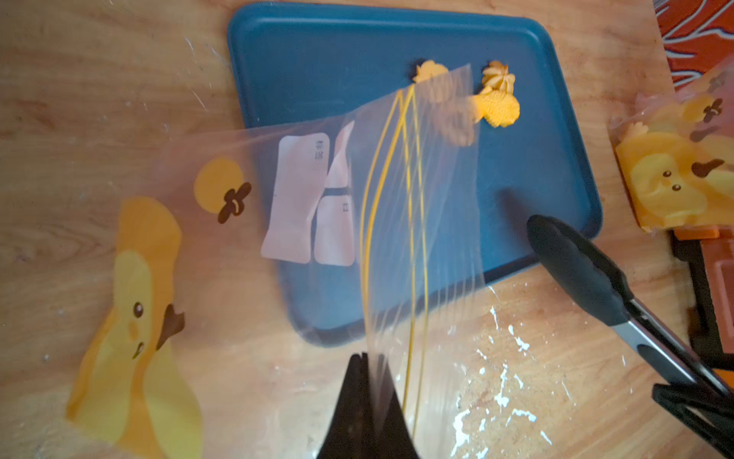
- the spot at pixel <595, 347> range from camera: 11.9 in
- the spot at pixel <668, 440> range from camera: 12.6 in
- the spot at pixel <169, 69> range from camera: 7.7 in
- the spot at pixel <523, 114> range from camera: 12.2 in
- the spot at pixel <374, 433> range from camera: 2.5 in
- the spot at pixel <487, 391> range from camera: 9.7 in
